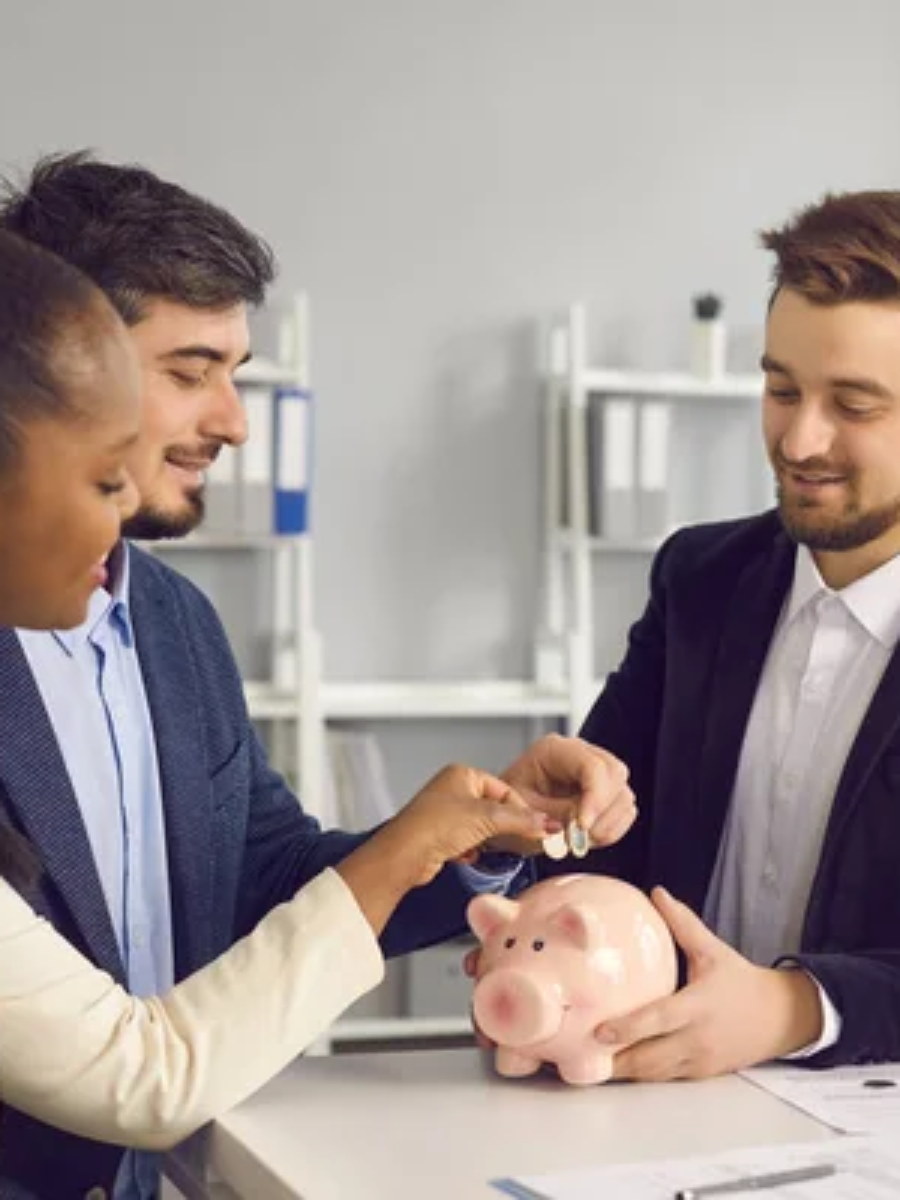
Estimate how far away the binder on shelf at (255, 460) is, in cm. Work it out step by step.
Opposite edges: (257, 385), (255, 535)
Physical size ~ 31.5 cm
Apparent size = sqrt((257 - 255)**2 + (535 - 385)**2) = 150 px
Focal length ~ 2080 px
Distance = focal length * physical size / apparent size = 2080 * 31.5 / 150 = 436.8 cm
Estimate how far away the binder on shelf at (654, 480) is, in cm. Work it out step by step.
Opposite edges: (655, 399), (652, 542)
Physical size ~ 31.6 cm
Apparent size = sqrt((655 - 652)**2 + (542 - 399)**2) = 143 px
Distance = focal length * physical size / apparent size = 2080 * 31.6 / 143 = 459.6 cm
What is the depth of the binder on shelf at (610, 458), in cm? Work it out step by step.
Opposite edges: (612, 395), (612, 539)
Physical size ~ 31.6 cm
Apparent size = 539 - 395 = 144 px
Distance = focal length * physical size / apparent size = 2080 * 31.6 / 144 = 456.4 cm
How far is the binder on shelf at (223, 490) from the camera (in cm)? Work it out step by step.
Opposite edges: (222, 447), (221, 534)
Physical size ~ 18.0 cm
Apparent size = sqrt((222 - 221)**2 + (534 - 447)**2) = 87 px
Distance = focal length * physical size / apparent size = 2080 * 18.0 / 87 = 430.3 cm
